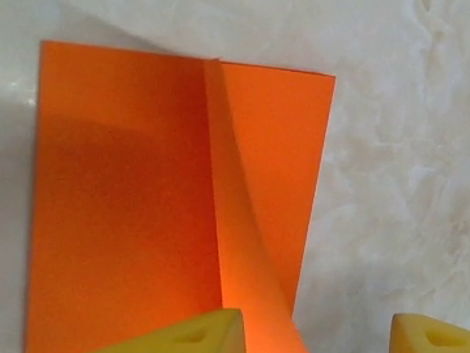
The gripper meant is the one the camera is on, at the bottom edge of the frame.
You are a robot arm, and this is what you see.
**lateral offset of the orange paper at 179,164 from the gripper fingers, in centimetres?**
left: 4.0 centimetres

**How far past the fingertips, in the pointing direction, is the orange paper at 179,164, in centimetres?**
6.3 centimetres

